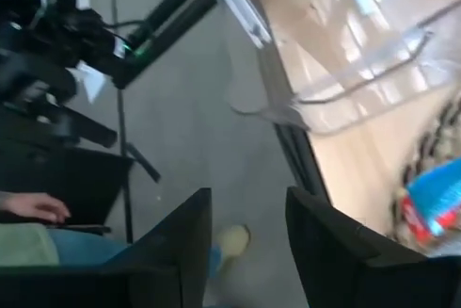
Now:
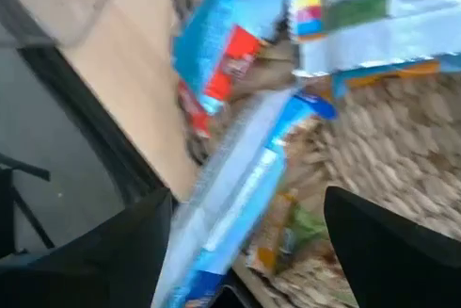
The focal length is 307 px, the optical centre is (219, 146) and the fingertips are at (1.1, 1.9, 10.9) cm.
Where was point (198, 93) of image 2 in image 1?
[429, 217]
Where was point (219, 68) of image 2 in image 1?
[454, 210]
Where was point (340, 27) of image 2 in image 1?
out of view
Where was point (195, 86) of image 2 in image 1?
[428, 211]
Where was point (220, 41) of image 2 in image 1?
out of view
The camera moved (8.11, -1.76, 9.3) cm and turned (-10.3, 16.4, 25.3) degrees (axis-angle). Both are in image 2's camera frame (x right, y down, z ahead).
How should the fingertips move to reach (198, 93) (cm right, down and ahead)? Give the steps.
In image 1: (429, 217)
Lens distortion: small
With the camera's turn undone = (429, 217) rotated by (10.3, -16.4, -25.3) degrees = (318, 91)
Shift in x = 318 - 198 = 120 px
Pixels from centre = 318 - 219 = 99 px
Depth = (focal length * move right - pixels from centre * move ahead) / shift = (307 * 8.11 - 99 * 9.3) / 120 = (2489.77 - 920.7) / 120 = 1569.07 / 120 = 13.1 cm
Right of the camera = (x - centre x) * depth / focal length = (198 - 219) * 13.1 / 307 = -0.9 cm
Down from the camera = (y - centre y) * depth / focal length = (93 - 146) * 13.1 / 307 = -2.3 cm
Offset = (right, down, depth) - fingertips = (-0.9, -2.3, 13.1) - (1.1, 1.9, 10.9) = (-2.0, -4.2, 2.2) cm
Between the fingers? no
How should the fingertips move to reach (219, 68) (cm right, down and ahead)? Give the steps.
In image 1: (454, 210)
Lens distortion: small
With the camera's turn undone = (454, 210) rotated by (10.3, -16.4, -25.3) degrees = (333, 77)
Shift in x = 333 - 219 = 114 px
Pixels from centre = 333 - 219 = 114 px
Depth = (focal length * move right - pixels from centre * move ahead) / shift = (307 * 8.11 - 114 * 9.3) / 114 = (2489.77 - 1060.2) / 114 = 1429.57 / 114 = 12.5 cm
Right of the camera = (x - centre x) * depth / focal length = (219 - 219) * 12.5 / 307 = 0.0 cm
Down from the camera = (y - centre y) * depth / focal length = (68 - 146) * 12.5 / 307 = -3.2 cm
Offset = (right, down, depth) - fingertips = (0.0, -3.2, 12.5) - (1.1, 1.9, 10.9) = (-1.1, -5.1, 1.6) cm
Between the fingers? no
